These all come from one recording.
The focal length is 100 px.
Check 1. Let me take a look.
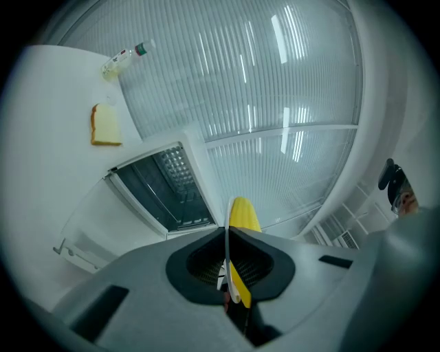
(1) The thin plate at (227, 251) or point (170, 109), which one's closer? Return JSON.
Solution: {"value": "thin plate at (227, 251)"}
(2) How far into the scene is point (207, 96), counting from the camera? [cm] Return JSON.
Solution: {"value_cm": 36.3}
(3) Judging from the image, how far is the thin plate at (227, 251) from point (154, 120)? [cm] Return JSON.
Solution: {"value_cm": 53.3}
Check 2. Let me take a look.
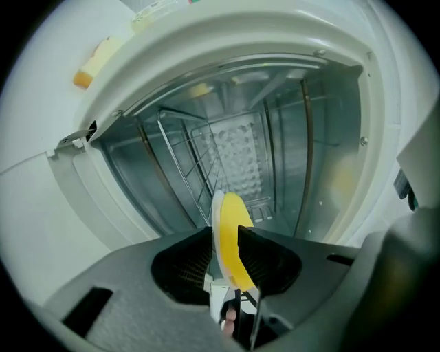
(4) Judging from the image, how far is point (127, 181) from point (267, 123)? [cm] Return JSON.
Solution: {"value_cm": 29.9}
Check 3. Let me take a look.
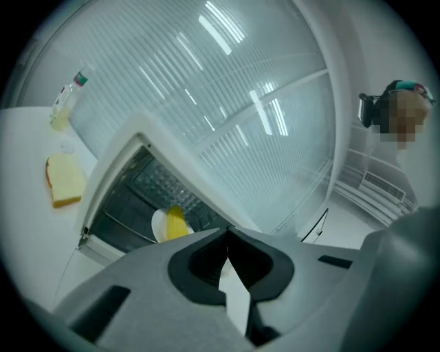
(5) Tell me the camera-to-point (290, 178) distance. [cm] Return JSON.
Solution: {"value_cm": 70.4}
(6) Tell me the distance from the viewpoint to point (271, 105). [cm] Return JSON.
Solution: {"value_cm": 41.3}
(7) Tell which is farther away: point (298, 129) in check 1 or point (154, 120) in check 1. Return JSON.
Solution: {"value": "point (298, 129) in check 1"}
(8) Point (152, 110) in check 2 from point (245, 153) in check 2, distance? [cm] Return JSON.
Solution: {"value_cm": 26.3}
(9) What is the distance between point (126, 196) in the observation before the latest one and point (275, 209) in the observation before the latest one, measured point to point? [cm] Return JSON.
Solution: {"value_cm": 37.8}
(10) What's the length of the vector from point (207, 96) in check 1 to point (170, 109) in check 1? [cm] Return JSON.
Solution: {"value_cm": 16.6}
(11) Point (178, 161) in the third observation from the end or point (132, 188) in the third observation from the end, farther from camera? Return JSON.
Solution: {"value": "point (178, 161) in the third observation from the end"}
